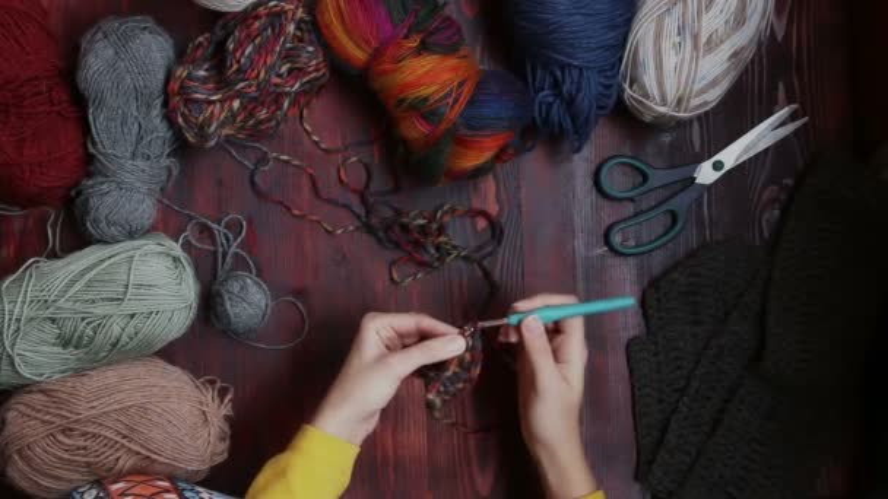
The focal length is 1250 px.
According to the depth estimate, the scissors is 109.8 centimetres from the camera.
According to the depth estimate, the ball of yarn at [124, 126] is 102.0 centimetres from the camera.
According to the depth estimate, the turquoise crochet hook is 99.4 centimetres from the camera.
